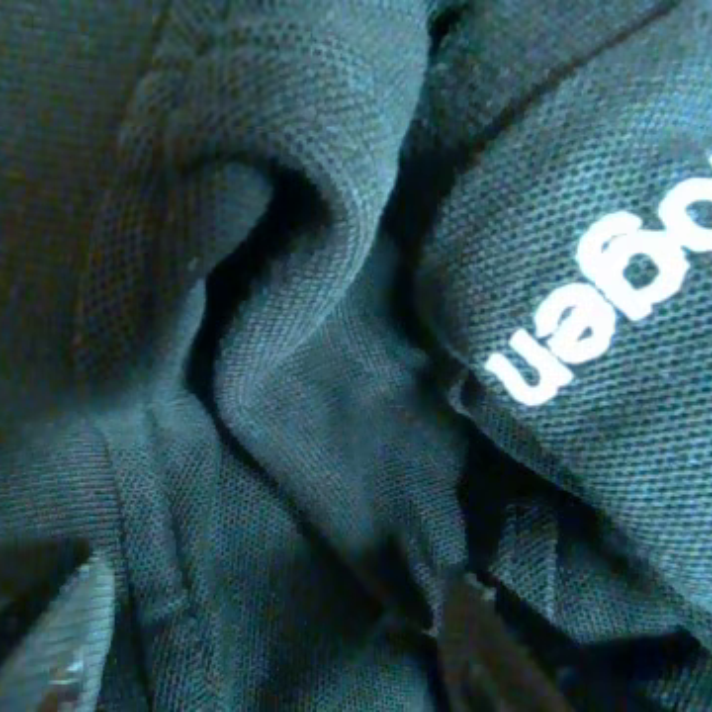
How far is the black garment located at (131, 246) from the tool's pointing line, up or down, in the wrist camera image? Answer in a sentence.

Aligning the fingers with the black garment, as seen in the wrist camera, takes a vertical move of 5.0 cm up.

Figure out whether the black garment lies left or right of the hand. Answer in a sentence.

To bring the tool in line with the black garment, nudge it left.

